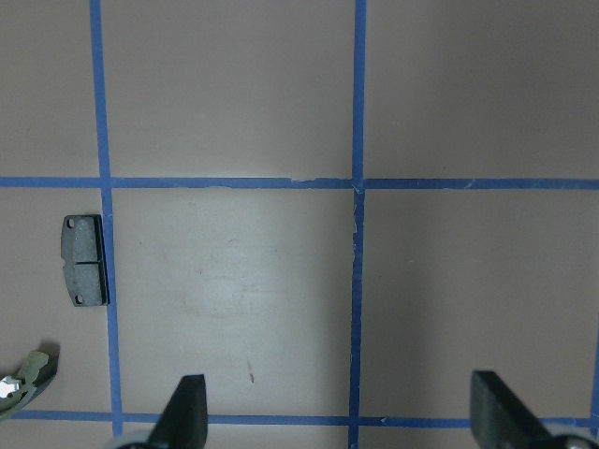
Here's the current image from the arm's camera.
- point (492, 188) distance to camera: 0.408 meters
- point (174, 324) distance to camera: 0.431 meters
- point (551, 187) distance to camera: 0.407 meters
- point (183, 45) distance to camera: 0.397 meters
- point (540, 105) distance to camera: 0.397 meters
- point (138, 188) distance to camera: 0.415 meters
